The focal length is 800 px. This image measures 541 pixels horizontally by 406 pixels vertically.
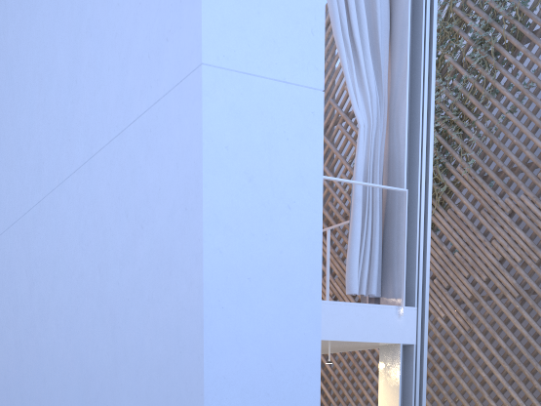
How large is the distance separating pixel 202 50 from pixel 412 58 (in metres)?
2.99

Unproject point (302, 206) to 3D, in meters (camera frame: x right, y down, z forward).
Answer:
(0.05, 0.01, 1.21)

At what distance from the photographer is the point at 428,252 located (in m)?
3.84

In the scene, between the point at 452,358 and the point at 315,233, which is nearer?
the point at 315,233

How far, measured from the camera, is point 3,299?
82.3 inches

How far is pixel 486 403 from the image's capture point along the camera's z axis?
23.3ft

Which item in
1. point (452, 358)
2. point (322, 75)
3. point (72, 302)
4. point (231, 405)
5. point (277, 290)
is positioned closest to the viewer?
point (231, 405)

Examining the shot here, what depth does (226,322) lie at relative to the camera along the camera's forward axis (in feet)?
3.65

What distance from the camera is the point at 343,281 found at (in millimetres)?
6697

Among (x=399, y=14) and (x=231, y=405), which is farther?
(x=399, y=14)

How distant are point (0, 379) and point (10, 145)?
22.6 inches

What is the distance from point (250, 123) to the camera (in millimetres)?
1193

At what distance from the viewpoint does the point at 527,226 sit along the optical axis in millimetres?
5502

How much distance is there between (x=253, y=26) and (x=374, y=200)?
8.85 ft

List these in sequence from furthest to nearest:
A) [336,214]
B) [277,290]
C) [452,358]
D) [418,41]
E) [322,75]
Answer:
[336,214]
[452,358]
[418,41]
[322,75]
[277,290]

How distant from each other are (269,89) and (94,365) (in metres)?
0.58

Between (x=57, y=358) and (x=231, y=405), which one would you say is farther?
(x=57, y=358)

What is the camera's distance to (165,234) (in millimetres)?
1229

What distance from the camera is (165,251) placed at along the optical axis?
4.01 feet

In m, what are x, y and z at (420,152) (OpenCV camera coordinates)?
(0.66, -0.19, 3.91)

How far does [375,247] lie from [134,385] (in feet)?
8.58

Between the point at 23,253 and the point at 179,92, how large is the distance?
0.86m

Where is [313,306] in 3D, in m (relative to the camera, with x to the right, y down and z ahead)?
(0.06, 0.14, 1.19)
